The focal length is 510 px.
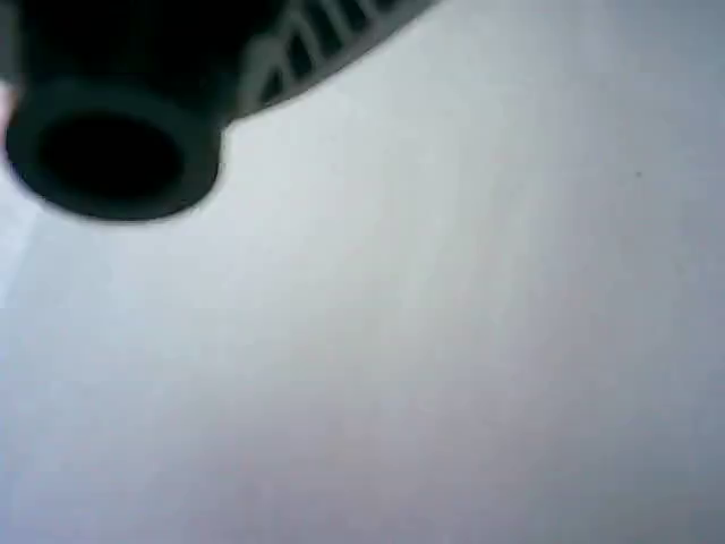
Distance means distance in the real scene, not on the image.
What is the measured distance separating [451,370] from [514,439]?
44mm

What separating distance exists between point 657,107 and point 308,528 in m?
0.240

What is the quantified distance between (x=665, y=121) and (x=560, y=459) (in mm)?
155

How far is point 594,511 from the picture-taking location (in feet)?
0.779

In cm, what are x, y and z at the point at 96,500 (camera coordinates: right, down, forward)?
(-12.3, 10.1, 22.7)

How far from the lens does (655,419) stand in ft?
0.767

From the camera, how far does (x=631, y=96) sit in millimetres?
217

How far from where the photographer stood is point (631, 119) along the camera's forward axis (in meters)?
0.218

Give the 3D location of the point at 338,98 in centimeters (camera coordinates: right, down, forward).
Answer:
(-1.5, -7.2, 21.3)

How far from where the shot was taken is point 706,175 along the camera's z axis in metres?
0.222

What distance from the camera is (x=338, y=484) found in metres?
0.231

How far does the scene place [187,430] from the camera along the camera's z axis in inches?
8.88

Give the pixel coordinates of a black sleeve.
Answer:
[108,153]

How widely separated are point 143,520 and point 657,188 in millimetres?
269

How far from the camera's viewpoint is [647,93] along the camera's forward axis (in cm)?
21.7
